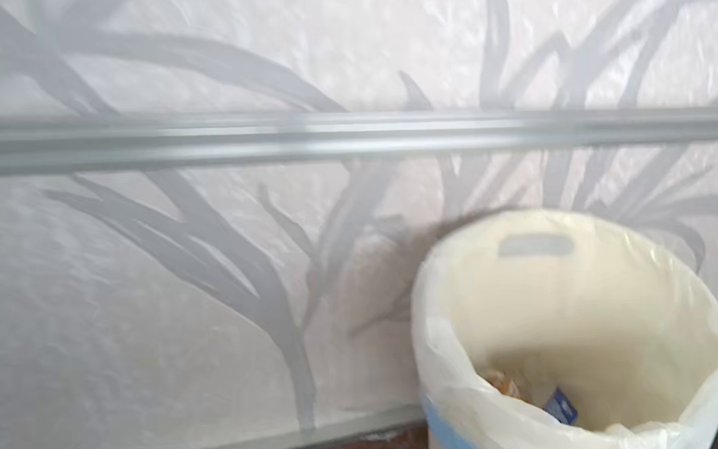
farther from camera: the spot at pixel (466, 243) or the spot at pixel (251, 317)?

the spot at pixel (251, 317)

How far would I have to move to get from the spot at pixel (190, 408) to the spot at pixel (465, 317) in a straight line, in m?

about 0.336 m

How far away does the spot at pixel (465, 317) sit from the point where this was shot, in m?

about 0.529 m

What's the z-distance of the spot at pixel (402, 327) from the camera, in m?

about 0.636 m

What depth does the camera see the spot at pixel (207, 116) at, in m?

about 0.464 m

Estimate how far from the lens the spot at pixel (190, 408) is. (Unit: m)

about 0.653 m

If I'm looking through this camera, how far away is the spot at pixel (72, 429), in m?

about 0.642 m

